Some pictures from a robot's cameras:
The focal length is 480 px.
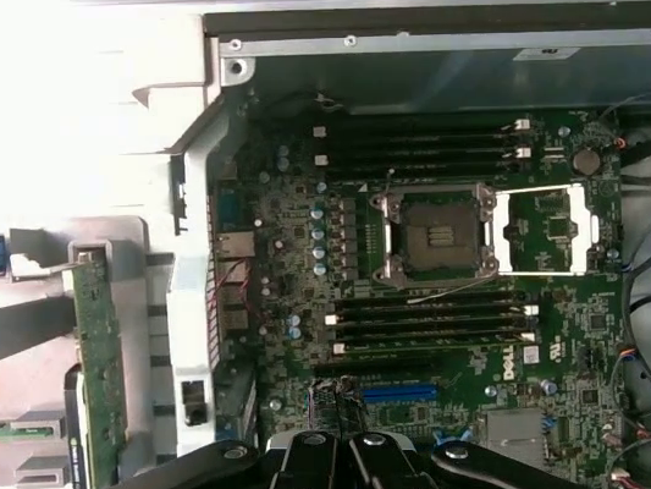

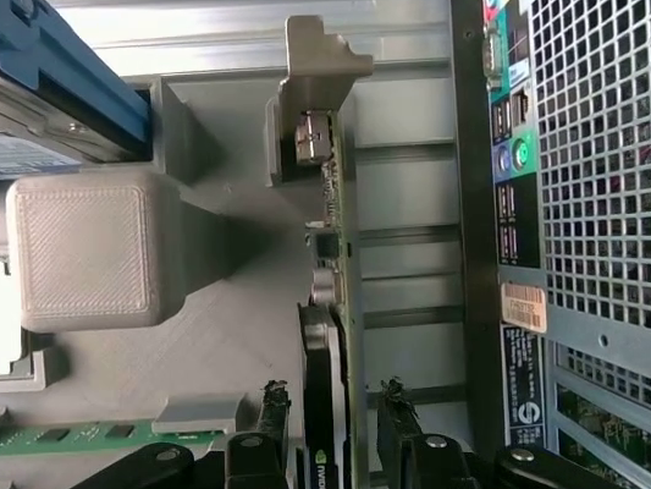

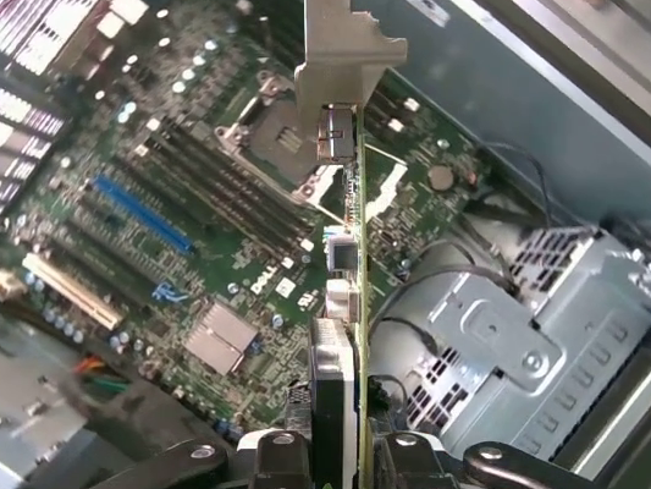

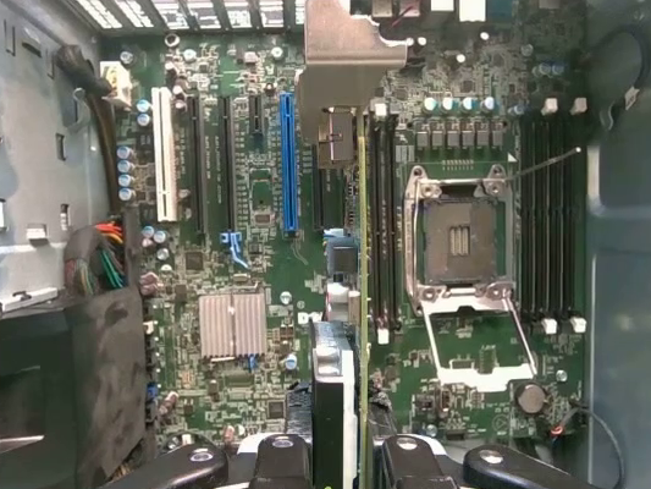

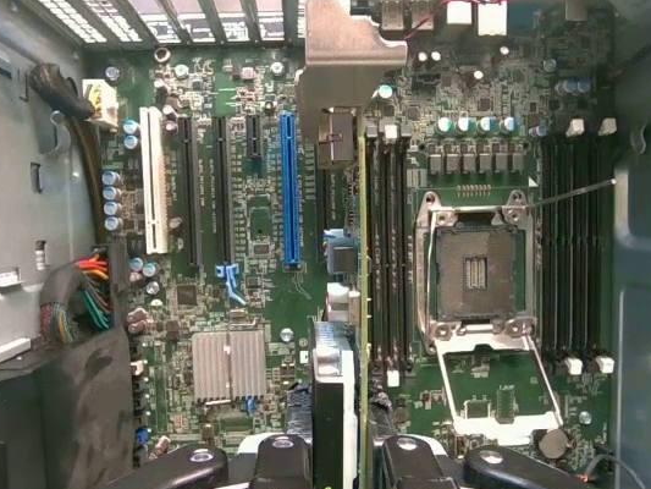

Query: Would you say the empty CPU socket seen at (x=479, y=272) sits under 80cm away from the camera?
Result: Yes.
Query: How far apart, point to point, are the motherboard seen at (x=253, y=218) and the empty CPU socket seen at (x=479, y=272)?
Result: 14.7cm.
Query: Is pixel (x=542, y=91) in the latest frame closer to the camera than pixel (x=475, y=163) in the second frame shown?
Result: No.
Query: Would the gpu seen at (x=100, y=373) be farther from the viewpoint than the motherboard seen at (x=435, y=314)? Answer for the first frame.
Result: No.
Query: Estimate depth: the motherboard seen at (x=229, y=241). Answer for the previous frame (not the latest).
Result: 31.5cm.
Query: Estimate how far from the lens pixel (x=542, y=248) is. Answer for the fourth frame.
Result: 33.8cm.
